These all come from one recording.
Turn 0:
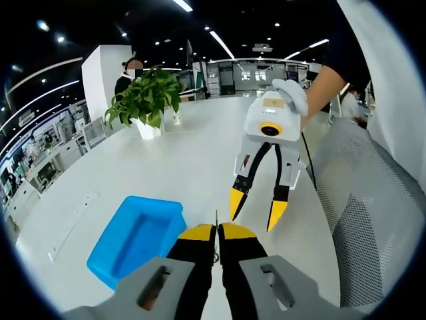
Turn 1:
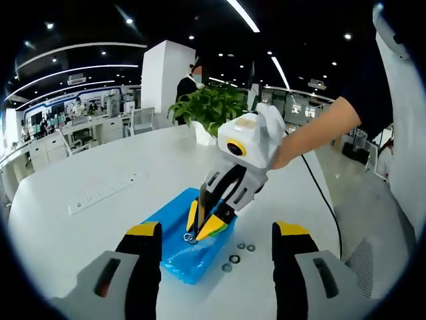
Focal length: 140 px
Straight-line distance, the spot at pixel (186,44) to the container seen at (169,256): 404.3cm.
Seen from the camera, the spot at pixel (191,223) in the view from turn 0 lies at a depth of 22.7cm.
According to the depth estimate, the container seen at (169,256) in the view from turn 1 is 18.4cm from the camera.
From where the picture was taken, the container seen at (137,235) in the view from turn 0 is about 20.3cm away.
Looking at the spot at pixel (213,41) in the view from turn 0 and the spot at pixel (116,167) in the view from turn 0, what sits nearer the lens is the spot at pixel (116,167) in the view from turn 0.
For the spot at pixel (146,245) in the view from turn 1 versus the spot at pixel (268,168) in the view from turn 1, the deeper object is the spot at pixel (268,168) in the view from turn 1.
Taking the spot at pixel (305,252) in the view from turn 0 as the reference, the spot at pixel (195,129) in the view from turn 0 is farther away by 50.3cm.
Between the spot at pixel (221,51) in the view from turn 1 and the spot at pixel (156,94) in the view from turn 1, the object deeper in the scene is the spot at pixel (221,51) in the view from turn 1.
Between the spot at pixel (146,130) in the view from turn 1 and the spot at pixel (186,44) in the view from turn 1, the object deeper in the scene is the spot at pixel (186,44) in the view from turn 1.
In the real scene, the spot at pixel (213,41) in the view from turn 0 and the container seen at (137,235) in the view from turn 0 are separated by 538.9cm, point to point.
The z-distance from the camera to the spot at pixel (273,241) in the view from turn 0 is 17.8cm.
